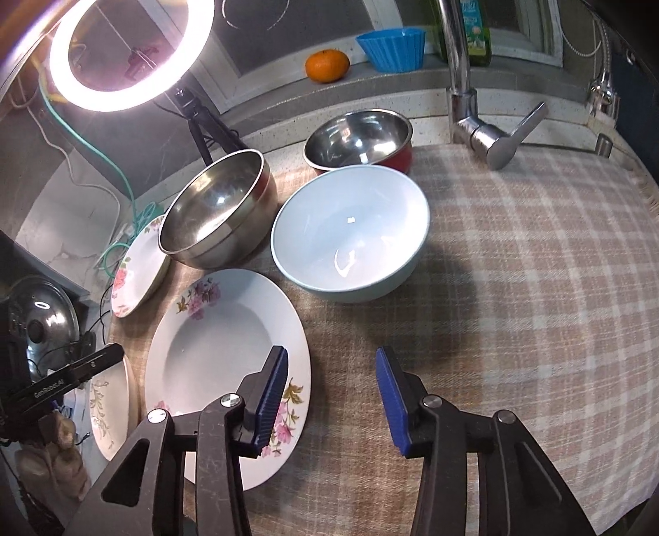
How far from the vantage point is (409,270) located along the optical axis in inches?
5.79

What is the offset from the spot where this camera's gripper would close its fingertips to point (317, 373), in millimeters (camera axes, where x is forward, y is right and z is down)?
(56, -11, 29)

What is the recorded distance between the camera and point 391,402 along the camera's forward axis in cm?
8.3

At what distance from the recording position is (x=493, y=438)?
0.180ft

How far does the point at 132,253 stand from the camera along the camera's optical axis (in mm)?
351

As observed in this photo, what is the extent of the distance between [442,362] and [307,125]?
0.411m

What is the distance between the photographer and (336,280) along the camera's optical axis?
0.623 ft

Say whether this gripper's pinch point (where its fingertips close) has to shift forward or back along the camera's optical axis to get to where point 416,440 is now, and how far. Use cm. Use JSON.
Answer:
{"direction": "back", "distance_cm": 6.9}

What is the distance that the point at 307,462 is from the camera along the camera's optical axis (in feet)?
0.512

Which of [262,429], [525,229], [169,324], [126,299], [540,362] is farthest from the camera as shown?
[126,299]

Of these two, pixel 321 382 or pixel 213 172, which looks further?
pixel 213 172

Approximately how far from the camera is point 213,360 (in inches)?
8.46

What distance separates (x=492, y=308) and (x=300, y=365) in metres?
0.146

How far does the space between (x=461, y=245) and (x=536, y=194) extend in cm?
11.7

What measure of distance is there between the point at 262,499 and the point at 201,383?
0.400 ft

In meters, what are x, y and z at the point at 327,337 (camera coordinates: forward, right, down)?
(0.195, -0.003, 0.039)

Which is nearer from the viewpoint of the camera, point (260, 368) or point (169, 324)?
point (260, 368)

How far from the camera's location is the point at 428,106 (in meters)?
0.317

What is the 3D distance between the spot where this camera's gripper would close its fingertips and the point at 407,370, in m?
0.068

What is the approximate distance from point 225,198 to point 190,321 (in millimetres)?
150

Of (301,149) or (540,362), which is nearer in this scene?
(540,362)

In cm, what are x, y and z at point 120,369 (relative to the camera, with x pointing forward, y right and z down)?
(27.9, -32.6, 12.8)

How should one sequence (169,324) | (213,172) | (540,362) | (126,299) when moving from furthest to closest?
(126,299) → (213,172) → (169,324) → (540,362)

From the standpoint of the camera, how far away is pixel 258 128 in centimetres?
39.0

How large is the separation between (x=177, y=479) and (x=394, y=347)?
158 mm

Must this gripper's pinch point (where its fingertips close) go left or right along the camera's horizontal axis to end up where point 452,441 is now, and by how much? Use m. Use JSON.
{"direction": "right", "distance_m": 0.032}

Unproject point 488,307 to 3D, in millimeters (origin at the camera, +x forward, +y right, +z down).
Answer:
(162, 116, 16)
